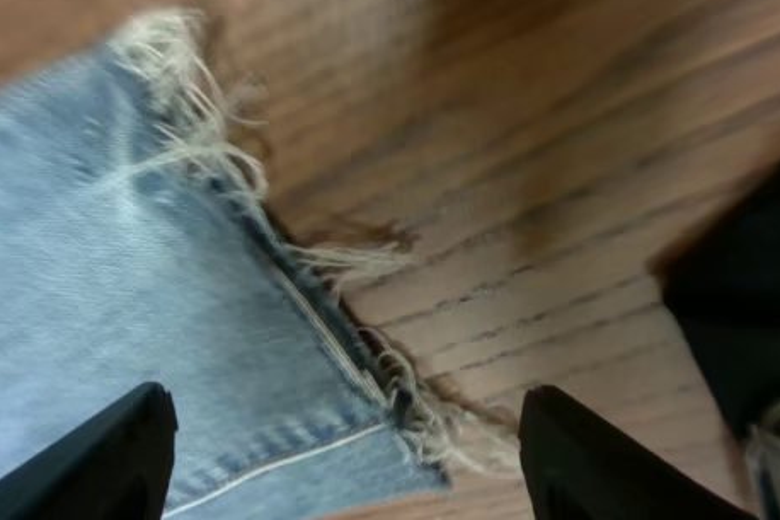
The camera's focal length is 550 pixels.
the denim at pixel x=34, y=278 approach-axis distance ahead of gripper	46 millimetres
end effector lateral offset to the denim at pixel x=34, y=278	78 millimetres left
